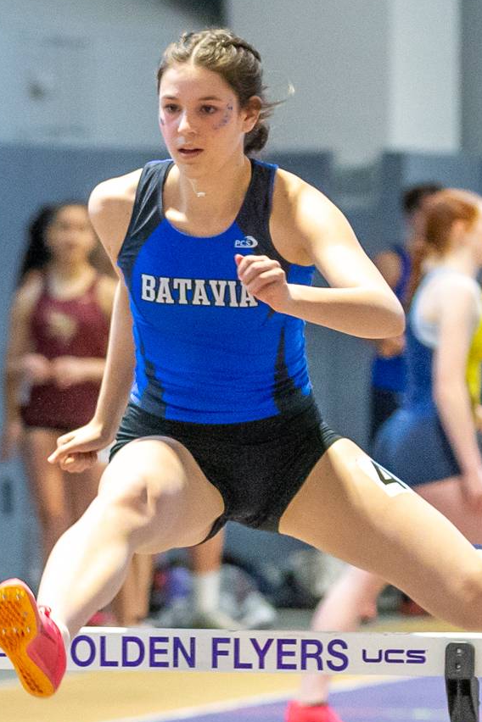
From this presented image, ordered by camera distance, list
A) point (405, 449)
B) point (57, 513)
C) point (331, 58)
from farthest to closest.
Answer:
point (331, 58)
point (57, 513)
point (405, 449)

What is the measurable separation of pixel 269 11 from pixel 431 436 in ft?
34.6

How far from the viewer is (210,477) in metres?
8.39

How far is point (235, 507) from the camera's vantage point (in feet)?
27.9

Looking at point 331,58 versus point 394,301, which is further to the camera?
point 331,58

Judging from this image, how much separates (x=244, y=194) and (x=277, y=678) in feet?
26.7

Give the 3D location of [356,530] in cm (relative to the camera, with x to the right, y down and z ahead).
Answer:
(24, 36, 815)

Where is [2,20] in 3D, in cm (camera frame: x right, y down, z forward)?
(-134, -192, 2171)

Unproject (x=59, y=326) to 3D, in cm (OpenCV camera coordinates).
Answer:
(-81, -15, 1730)

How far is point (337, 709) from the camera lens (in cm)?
1485

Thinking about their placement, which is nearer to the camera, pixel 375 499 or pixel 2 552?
pixel 375 499

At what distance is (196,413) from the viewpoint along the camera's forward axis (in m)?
8.45

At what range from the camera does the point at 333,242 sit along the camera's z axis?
26.2ft

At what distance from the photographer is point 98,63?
74.1ft

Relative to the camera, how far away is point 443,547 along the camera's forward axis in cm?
816

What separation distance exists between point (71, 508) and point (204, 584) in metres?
0.74

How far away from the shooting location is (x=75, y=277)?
17.3 metres

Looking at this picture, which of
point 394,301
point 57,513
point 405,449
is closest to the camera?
point 394,301

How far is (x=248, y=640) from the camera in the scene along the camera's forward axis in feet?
26.2

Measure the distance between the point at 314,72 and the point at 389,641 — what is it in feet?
52.1

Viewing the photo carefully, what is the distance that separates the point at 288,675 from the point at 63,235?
2.28 meters

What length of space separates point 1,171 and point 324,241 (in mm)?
11623
